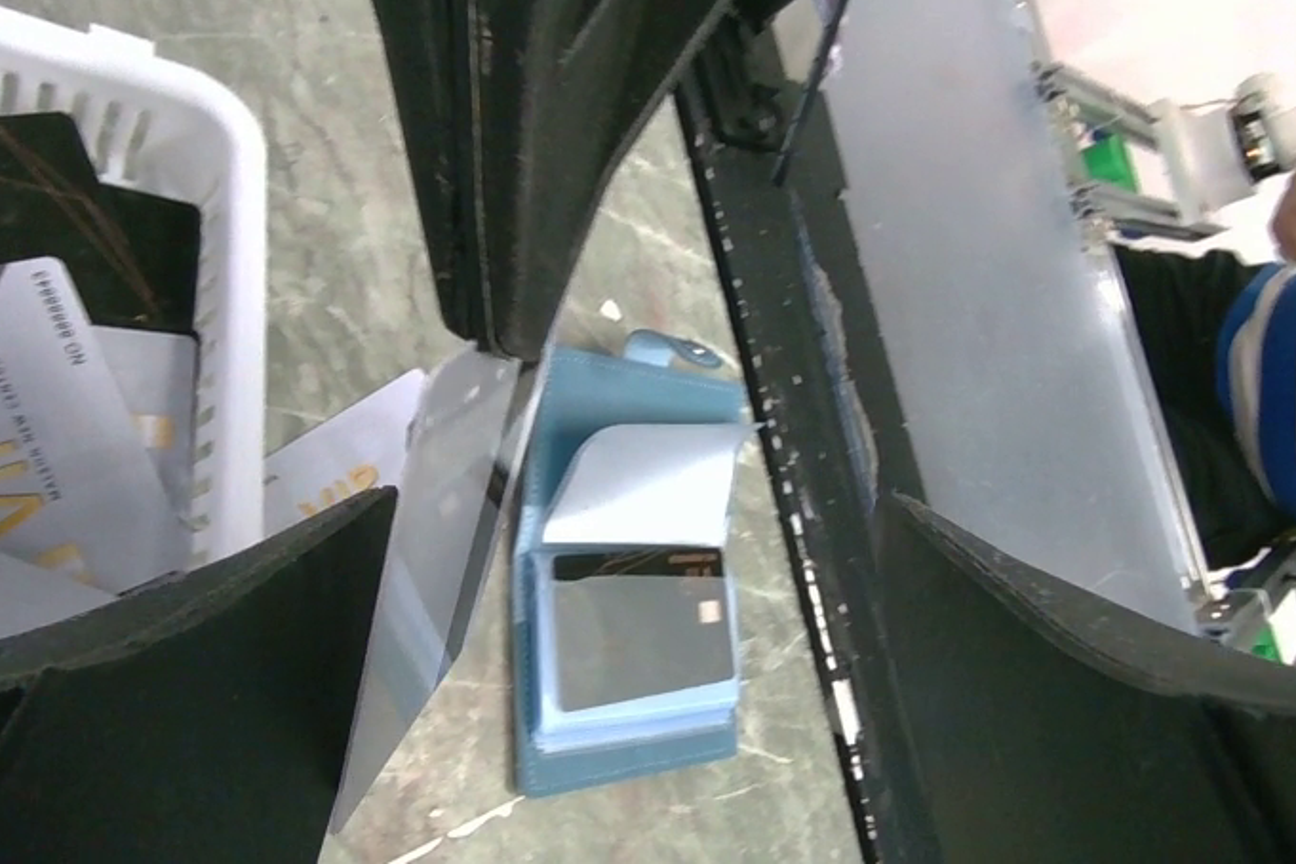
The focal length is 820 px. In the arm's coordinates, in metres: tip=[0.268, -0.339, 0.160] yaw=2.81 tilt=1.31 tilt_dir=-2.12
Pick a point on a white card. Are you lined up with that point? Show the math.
White card: at (644, 491)
Spot straight below the gripper: (355, 589)
Gap right in the image: about 0.100 m
Gap up in the image: about 0.045 m
Image right, in the arm's axes = (cos(yaw), sin(yaw)) = (cos(2.81), sin(2.81)) = (-0.946, 0.326)
Image up, in the arm's axes = (-sin(yaw), cos(yaw)) = (-0.326, -0.946)
Move = gap right * image right + gap up * image up = 0.100 * (-0.946, 0.326) + 0.045 * (-0.326, -0.946) = (-0.109, -0.010) m
Target = tip + move = (0.268, -0.339) + (-0.109, -0.010) = (0.159, -0.349) m
Distance to move = sqrt((-0.109)^2 + (-0.010)^2) = 0.109 m
Lined up (within 0.02 m)? 0.109 >= 0.02, so no
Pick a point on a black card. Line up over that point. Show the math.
Black card: at (638, 598)
Spot straight below the gripper: (355, 589)
Gap right in the image: about 0.103 m
Gap up in the image: about 0.005 m
Image right, in the arm's axes = (cos(yaw), sin(yaw)) = (cos(2.81), sin(2.81)) = (-0.946, 0.326)
Image up, in the arm's axes = (-sin(yaw), cos(yaw)) = (-0.326, -0.946)
Move = gap right * image right + gap up * image up = 0.103 * (-0.946, 0.326) + 0.005 * (-0.326, -0.946) = (-0.099, 0.029) m
Target = tip + move = (0.268, -0.339) + (-0.099, 0.029) = (0.169, -0.310) m
Distance to move = sqrt((-0.099)^2 + 0.029^2) = 0.103 m
Lined up already (within 0.02 m)? 0.103 >= 0.02, so no
